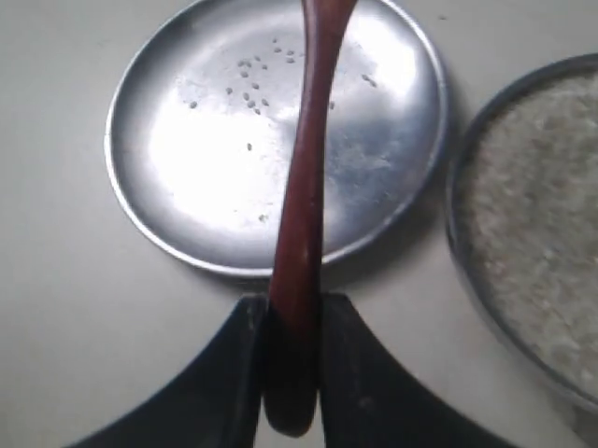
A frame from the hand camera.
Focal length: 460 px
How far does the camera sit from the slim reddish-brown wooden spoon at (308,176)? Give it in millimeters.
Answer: That's 111 millimeters.
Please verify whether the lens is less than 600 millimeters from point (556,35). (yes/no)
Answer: yes
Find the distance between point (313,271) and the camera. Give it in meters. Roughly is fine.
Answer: That's 0.11 meters.
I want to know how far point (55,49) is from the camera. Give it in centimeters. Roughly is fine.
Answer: About 34 centimeters.
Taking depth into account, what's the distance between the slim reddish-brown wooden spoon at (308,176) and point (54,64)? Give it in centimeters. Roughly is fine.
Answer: approx 30 centimeters
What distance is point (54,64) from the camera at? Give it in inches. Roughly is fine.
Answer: Estimated at 13 inches.
